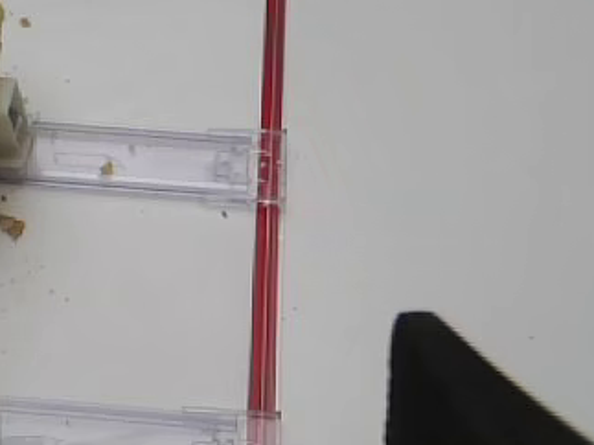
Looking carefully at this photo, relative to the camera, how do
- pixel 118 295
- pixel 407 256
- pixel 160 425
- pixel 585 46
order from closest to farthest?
pixel 160 425, pixel 118 295, pixel 407 256, pixel 585 46

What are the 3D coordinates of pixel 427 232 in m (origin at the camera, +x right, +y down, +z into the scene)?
(0.056, 0.004, 0.398)

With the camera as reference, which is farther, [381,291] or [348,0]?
[348,0]

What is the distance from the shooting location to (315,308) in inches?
14.72

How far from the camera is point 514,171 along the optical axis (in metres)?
0.420

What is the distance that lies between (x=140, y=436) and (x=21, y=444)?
0.143 feet

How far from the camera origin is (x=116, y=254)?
1.228 feet

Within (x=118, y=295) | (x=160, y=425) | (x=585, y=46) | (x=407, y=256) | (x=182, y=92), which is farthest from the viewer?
(x=585, y=46)

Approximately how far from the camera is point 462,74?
0.447m

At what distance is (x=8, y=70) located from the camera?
0.418 metres

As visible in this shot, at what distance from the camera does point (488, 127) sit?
0.432 metres

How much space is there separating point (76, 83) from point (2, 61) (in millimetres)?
39

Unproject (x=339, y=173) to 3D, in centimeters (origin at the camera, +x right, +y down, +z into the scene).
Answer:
(1.9, -2.2, 40.9)

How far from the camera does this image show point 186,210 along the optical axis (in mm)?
389

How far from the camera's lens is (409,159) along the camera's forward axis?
418 mm

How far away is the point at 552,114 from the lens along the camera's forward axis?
440 mm

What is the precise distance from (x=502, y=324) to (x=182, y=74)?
0.183m

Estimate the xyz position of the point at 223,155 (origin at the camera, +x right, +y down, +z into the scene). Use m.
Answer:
(-0.033, -0.030, 0.406)

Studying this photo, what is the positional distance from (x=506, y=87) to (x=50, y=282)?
236 millimetres

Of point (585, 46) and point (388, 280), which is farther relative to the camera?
point (585, 46)

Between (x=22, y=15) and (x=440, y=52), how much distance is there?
21.1 centimetres

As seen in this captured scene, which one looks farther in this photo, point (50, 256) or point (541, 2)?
point (541, 2)

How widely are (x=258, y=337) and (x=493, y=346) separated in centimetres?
9.3
